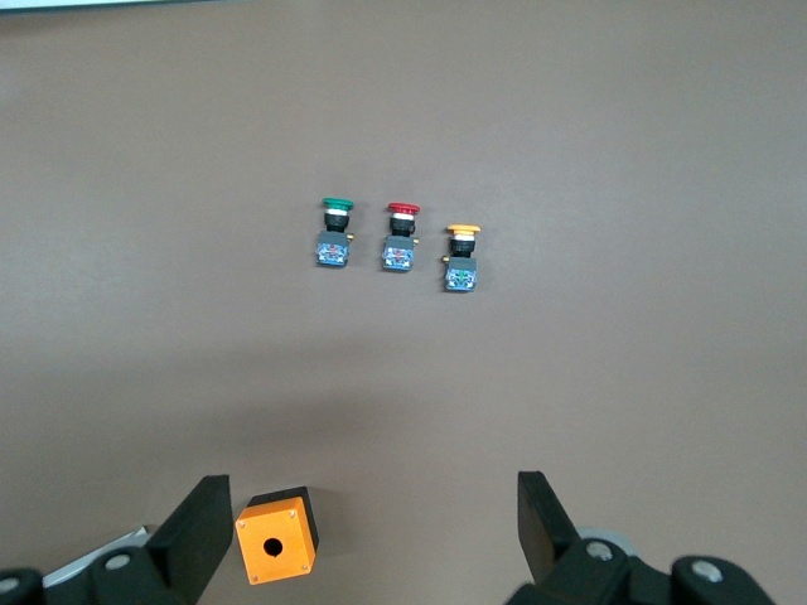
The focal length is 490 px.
1. Looking at the image, is the yellow button near 462,260 situated on the gripper's left or right?
a: left
b: right
b
2. how far away is the yellow button near 462,260 from the camera in this shot
a: 57.3 centimetres
b: 138.6 centimetres
c: 89.1 centimetres
d: 215.7 centimetres
a
3. How far is the yellow button near 462,260 from the tool's pointing line, up or down, in the wrist camera image?
a: down: 6.4 centimetres
b: up: 6.4 centimetres
b
